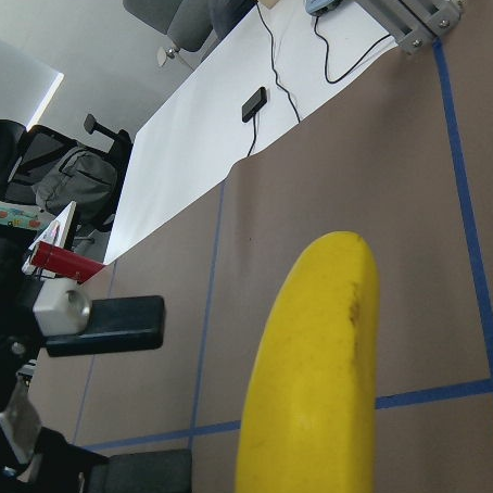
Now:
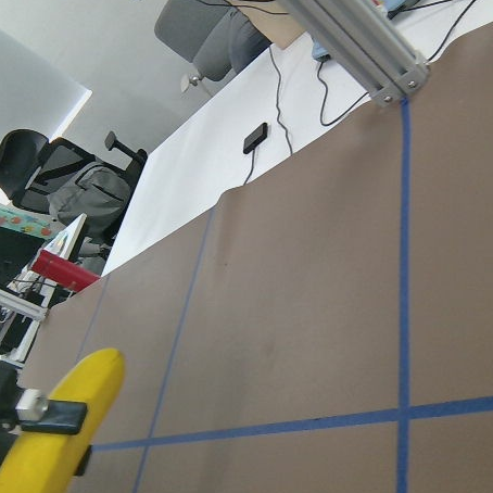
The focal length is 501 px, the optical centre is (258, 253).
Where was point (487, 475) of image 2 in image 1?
out of view
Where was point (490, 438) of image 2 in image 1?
out of view
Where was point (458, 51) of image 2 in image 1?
out of view
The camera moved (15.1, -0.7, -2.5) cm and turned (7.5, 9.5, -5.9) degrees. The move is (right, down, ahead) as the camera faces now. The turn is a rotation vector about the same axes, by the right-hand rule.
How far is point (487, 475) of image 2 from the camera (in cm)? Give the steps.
Same point in image 1: out of view, so can't triangulate
Depth ≈ 25.0 cm
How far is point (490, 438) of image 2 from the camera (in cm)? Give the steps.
Same point in image 1: out of view, so can't triangulate
Depth ≈ 25.8 cm
